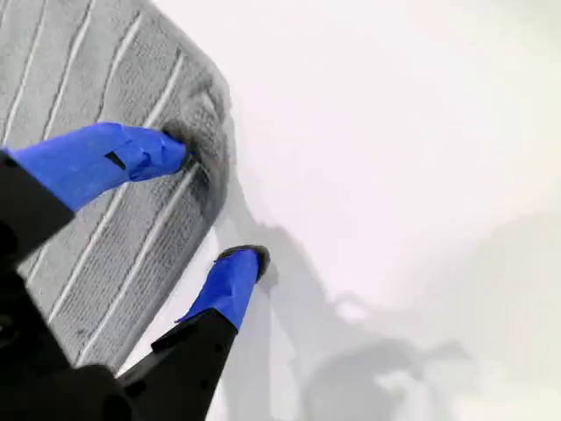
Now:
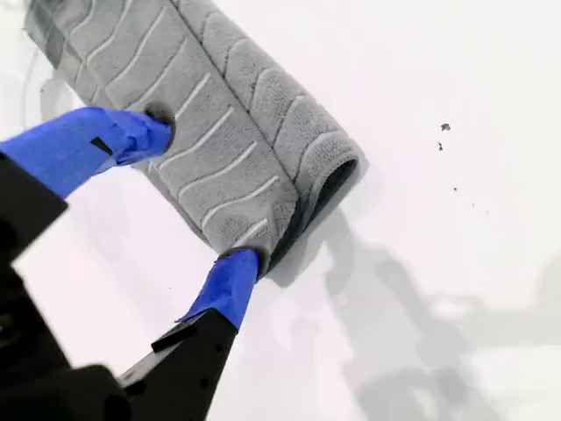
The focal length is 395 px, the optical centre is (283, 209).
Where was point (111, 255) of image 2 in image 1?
out of view
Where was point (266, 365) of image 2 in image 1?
out of view
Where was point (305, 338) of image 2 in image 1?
out of view
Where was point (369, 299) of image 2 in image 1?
out of view
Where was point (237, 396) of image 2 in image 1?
out of view
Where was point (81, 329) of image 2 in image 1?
out of view
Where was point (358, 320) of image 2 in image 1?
out of view
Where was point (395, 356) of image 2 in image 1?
out of view
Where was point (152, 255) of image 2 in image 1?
out of view
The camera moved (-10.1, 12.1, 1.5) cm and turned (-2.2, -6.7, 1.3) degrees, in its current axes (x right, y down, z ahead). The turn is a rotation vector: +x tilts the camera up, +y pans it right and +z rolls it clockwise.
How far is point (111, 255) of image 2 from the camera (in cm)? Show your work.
Same point in image 1: out of view, so can't triangulate
Estimated depth ≈ 32.1 cm
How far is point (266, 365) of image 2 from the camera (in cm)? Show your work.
Same point in image 1: out of view, so can't triangulate
Estimated depth ≈ 24.7 cm
